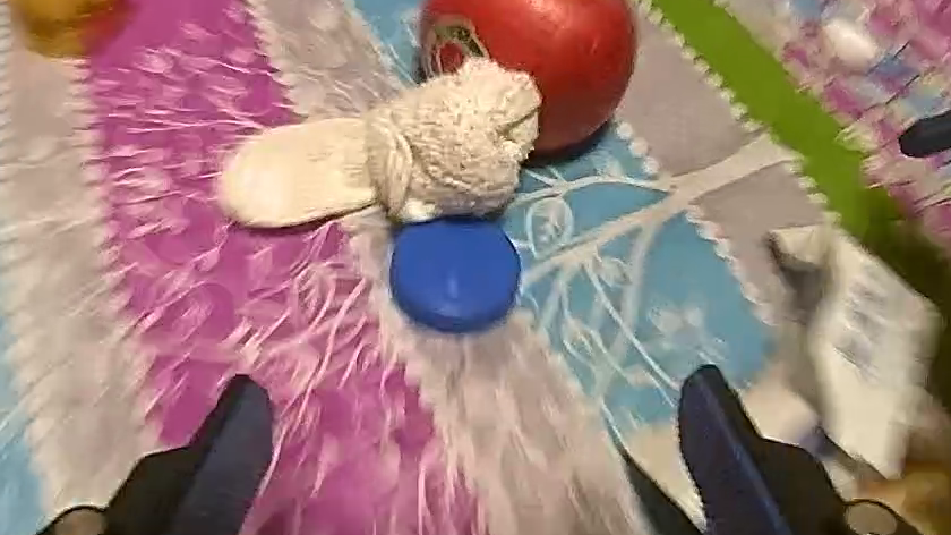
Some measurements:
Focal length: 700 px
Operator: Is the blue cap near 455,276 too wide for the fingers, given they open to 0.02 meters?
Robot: yep
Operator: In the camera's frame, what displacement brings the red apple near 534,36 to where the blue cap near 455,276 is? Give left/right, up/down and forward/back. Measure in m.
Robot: left 0.025 meters, down 0.074 meters, back 0.012 meters
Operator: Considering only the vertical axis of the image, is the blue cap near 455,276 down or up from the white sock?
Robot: down
